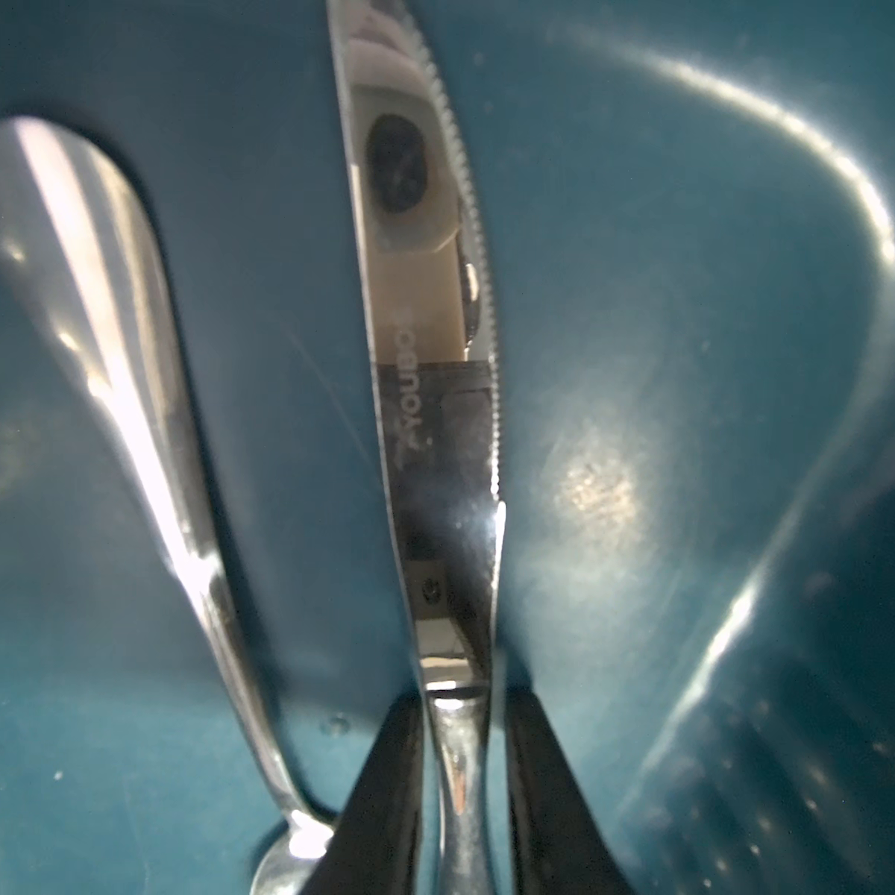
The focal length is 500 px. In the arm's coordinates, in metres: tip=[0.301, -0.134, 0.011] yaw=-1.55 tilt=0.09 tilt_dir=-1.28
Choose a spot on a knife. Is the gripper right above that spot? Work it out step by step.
Knife: pixel (414, 200)
Where the gripper would land: (450, 731)
Error right in the image ≈ -0.004 m
Error up in the image ≈ 0.085 m
Image right, in the arm's axes = (cos(yaw), sin(yaw)) = (cos(-1.55), sin(-1.55)) = (0.021, -1.000)
Image up, in the arm's axes = (-sin(yaw), cos(yaw)) = (1.000, 0.021)
Move = error right × image right + error up × image up = -0.004 × (0.021, -1.000) + 0.085 × (1.000, 0.021) = (0.085, 0.006) m
New position = tip + move = (0.301, -0.134) + (0.085, 0.006) = (0.386, -0.128) m
Length of the move = √(0.085² + 0.006²) = 0.085 m
Lined up (within 0.02 m)? 0.085 ≥ 0.02, so no
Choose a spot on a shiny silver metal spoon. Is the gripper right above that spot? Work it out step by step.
Shiny silver metal spoon: pixel (56, 209)
Where the gripper would land: (450, 731)
Error right in the image ≈ -0.042 m
Error up in the image ≈ 0.085 m
Image right, in the arm's axes = (cos(yaw), sin(yaw)) = (cos(-1.55), sin(-1.55)) = (0.021, -1.000)
Image up, in the arm's axes = (-sin(yaw), cos(yaw)) = (1.000, 0.021)
Move = error right × image right + error up × image up = -0.042 × (0.021, -1.000) + 0.085 × (1.000, 0.021) = (0.084, 0.044) m
New position = tip + move = (0.301, -0.134) + (0.084, 0.044) = (0.385, -0.090) m
Length of the move = √(0.084² + 0.044²) = 0.095 m
Lined up (within 0.02 m)? 0.095 ≥ 0.02, so no
